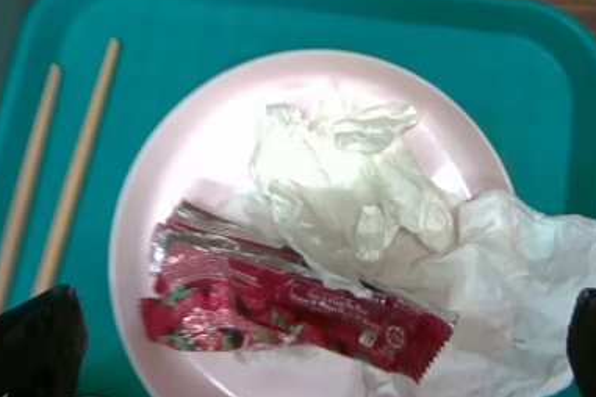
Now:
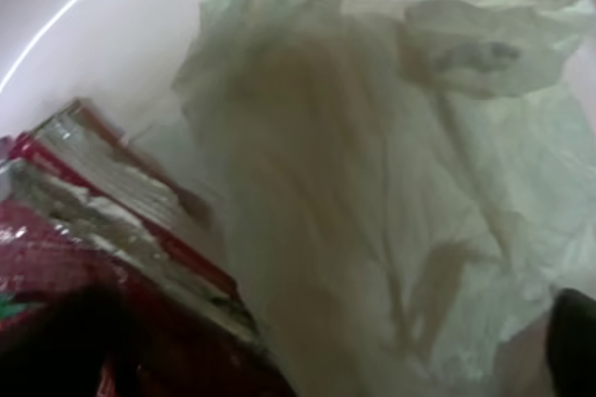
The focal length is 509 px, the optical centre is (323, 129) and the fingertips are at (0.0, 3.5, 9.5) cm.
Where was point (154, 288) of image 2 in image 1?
[239, 257]
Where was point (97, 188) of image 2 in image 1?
[204, 231]
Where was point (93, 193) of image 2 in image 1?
[203, 233]
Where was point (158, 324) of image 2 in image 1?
[247, 269]
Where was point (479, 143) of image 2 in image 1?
[370, 172]
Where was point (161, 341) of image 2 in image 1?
[249, 276]
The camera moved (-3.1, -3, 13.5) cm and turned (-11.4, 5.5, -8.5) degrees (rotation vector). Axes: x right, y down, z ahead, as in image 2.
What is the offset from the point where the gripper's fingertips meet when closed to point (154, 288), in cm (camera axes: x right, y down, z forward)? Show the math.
In image 1: (239, 257)
Lens distortion: small
Without the rotation = (239, 257) rotated by (11.4, -5.5, 8.5) degrees = (180, 138)
Disparity in y = 138 - 288 = -150 px
Pixels from centre = 138 - 129 = 9 px
Depth = (focal length · move down - pixels from centre · move ahead) / disparity = (509 · (-3) - 9 · 13.5) / (-150) = (-1527 - 121.5) / (-150) = -1648.5 / (-150) = 11.0 cm
Right of the camera = (x - centre x) · depth / focal length = (154 - 323) · 11.0 / 509 = -3.7 cm
Down from the camera = (y - centre y) · depth / focal length = (288 - 129) · 11.0 / 509 = 3.4 cm
From the fingertips = (right, down, depth) - fingertips = (-3.7, 3.4, 11.0) - (0.0, 3.5, 9.5) = (-3.7, -0.1, 1.5) cm
Is that point where the fingertips would close? maybe
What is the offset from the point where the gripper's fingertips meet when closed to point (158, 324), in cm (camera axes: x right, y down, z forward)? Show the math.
In image 1: (247, 269)
Lens distortion: small
Without the rotation = (247, 269) rotated by (11.4, -5.5, 8.5) degrees = (187, 150)
Disparity in y = 150 - 324 = -174 px
Pixels from centre = 150 - 129 = 21 px
Depth = (focal length · move down - pixels from centre · move ahead) / disparity = (509 · (-3) - 21 · 13.5) / (-174) = (-1527 - 283.5) / (-174) = -1810.5 / (-174) = 10.4 cm
Right of the camera = (x - centre x) · depth / focal length = (158 - 323) · 10.4 / 509 = -3.4 cm
Down from the camera = (y - centre y) · depth / focal length = (324 - 129) · 10.4 / 509 = 4.0 cm
From the fingertips = (right, down, depth) - fingertips = (-3.4, 4.0, 10.4) - (0.0, 3.5, 9.5) = (-3.4, 0.5, 0.9) cm
Is that point where the fingertips would close? maybe
